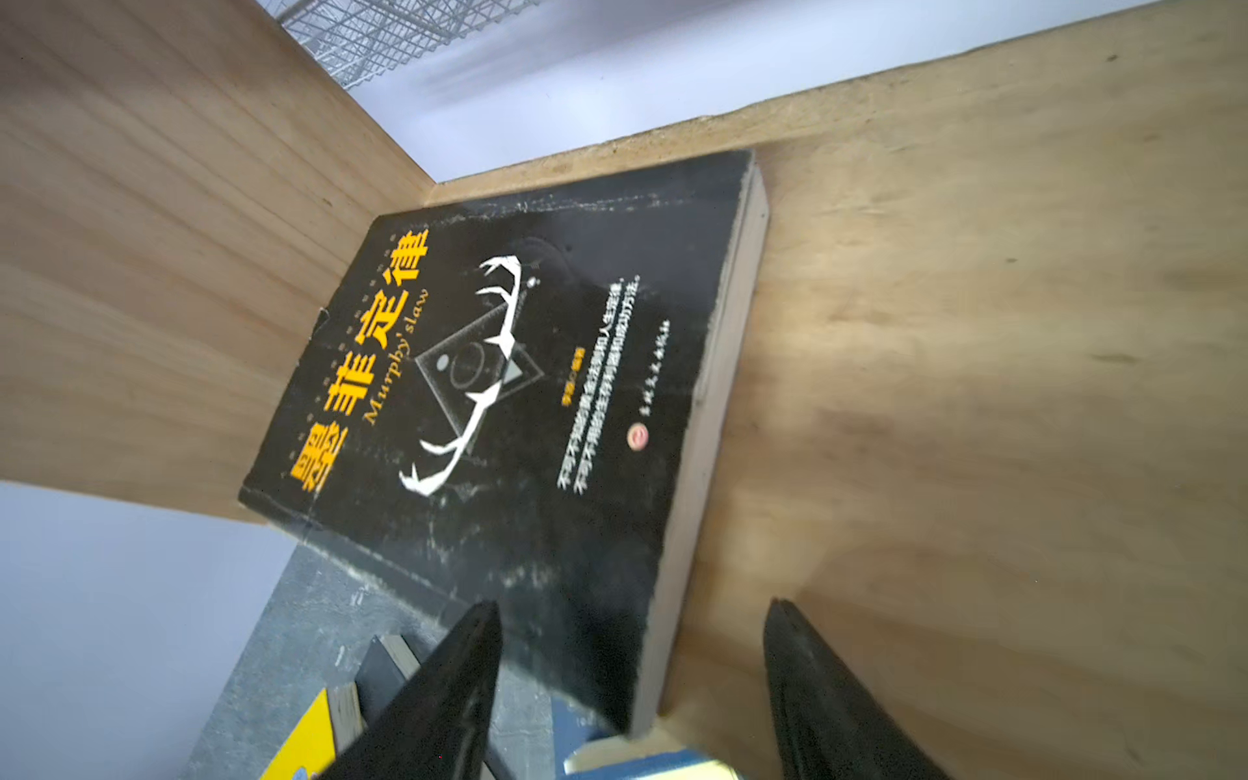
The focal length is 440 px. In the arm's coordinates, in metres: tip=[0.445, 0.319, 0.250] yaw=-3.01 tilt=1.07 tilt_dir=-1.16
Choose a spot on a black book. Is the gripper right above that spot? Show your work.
Black book: at (514, 405)
Spot straight below the gripper: (636, 626)
Offset right in the picture ~ -0.041 m
Offset up in the picture ~ 0.061 m
Picture right, in the arm's axes = (cos(yaw), sin(yaw)) = (cos(-3.01), sin(-3.01)) = (-0.991, -0.131)
Picture up, in the arm's axes = (-sin(yaw), cos(yaw)) = (0.131, -0.991)
Move = offset right * picture right + offset up * picture up = -0.041 * (-0.991, -0.131) + 0.061 * (0.131, -0.991) = (0.049, -0.055) m
Target = tip + move = (0.445, 0.319) + (0.049, -0.055) = (0.494, 0.264) m
Distance to move = sqrt(0.049**2 + (-0.055)**2) = 0.074 m
Lined up (within 0.02 m)? 0.074 >= 0.02, so no
